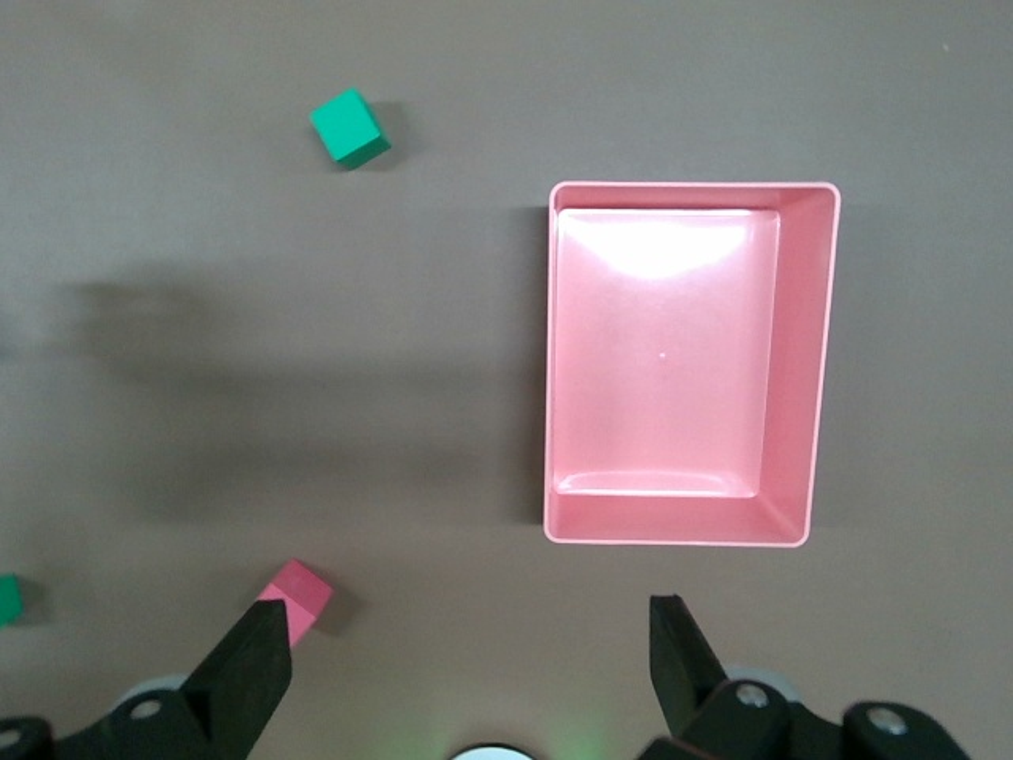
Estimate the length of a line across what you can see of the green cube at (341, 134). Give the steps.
Real size: about 5.3 cm
Edges: (324, 145), (373, 116)
Size in the image = sqrt((373 - 324)^2 + (145 - 116)^2) = 57 px
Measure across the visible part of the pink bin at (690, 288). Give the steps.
Real size: about 25.7 cm
Edges: (549, 360), (824, 365)
Size in the image = sqrt((824 - 549)^2 + (365 - 360)^2) = 275 px
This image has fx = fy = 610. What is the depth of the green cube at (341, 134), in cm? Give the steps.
Depth = focal length * real size / size in the image = 610 * 5.3 / 57 = 56.7 cm
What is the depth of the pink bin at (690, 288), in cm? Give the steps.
Depth = focal length * real size / size in the image = 610 * 25.7 / 275 = 57.0 cm
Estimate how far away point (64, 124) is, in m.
0.62
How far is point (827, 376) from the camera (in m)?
0.63
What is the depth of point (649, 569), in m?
0.67
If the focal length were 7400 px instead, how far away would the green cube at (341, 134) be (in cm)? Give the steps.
Depth = focal length * real size / size in the image = 7400 * 5.3 / 57 = 688.1 cm
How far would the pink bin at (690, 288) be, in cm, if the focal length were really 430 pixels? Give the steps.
Depth = focal length * real size / size in the image = 430 * 25.7 / 275 = 40.2 cm
